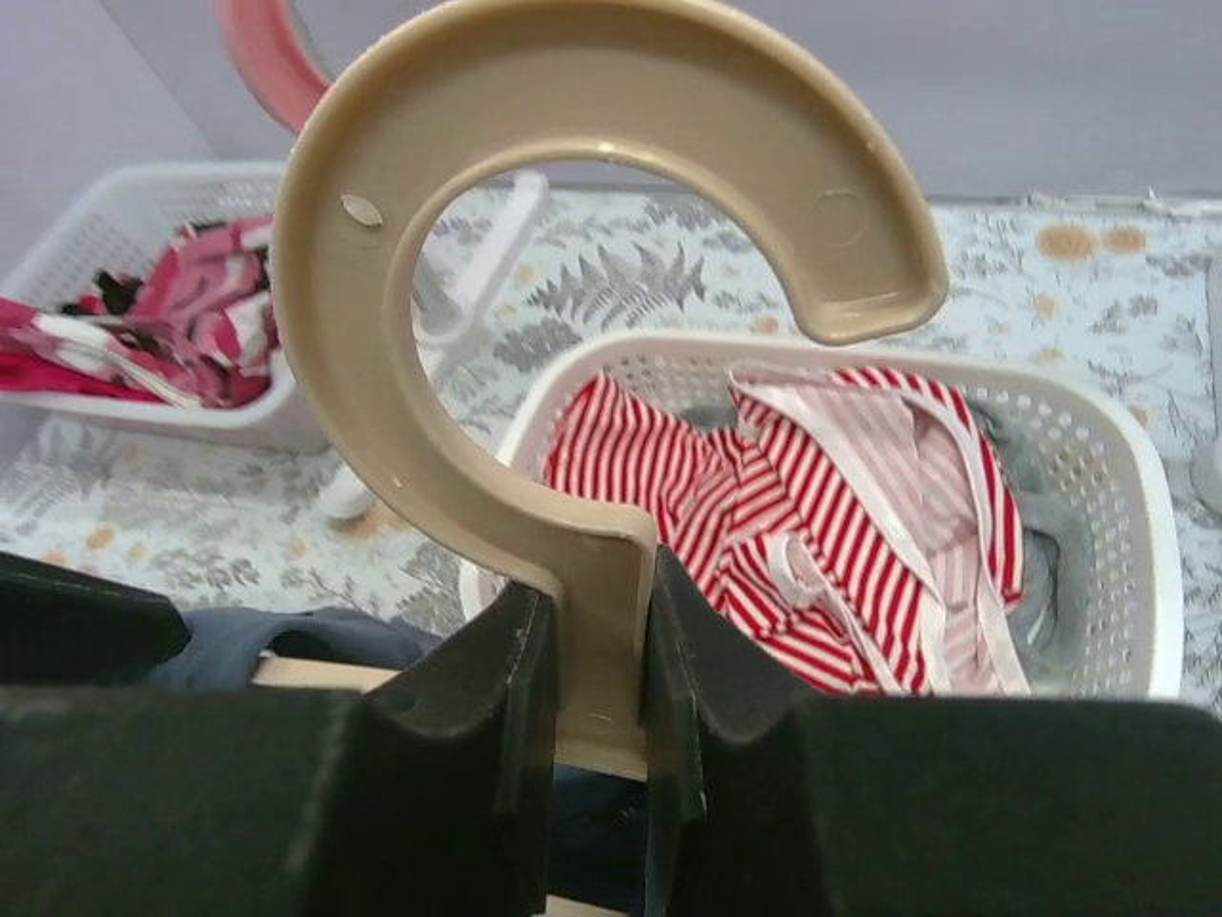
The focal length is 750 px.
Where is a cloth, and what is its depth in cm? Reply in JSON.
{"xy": [1058, 543], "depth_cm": 41.5}
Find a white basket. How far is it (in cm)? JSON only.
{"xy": [1104, 467], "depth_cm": 40.4}
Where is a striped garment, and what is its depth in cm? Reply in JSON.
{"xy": [846, 524], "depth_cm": 40.7}
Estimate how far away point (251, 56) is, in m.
0.171
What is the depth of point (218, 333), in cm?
49.1
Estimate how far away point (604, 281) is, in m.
0.646
